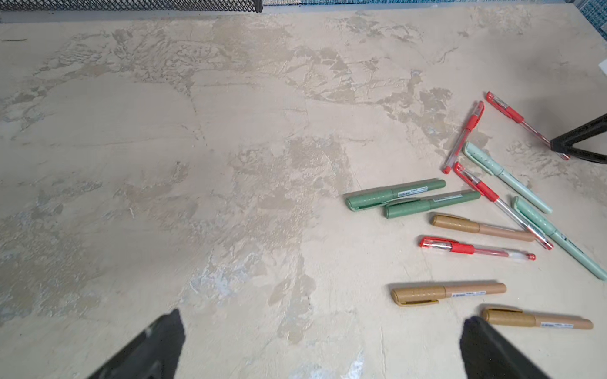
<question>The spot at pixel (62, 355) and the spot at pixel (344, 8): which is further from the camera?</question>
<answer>the spot at pixel (344, 8)</answer>
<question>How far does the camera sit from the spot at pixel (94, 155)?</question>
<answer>~32.2cm</answer>
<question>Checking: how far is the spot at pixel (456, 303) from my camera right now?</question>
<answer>~31.9cm</answer>
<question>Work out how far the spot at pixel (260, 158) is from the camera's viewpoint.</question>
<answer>~34.9cm</answer>
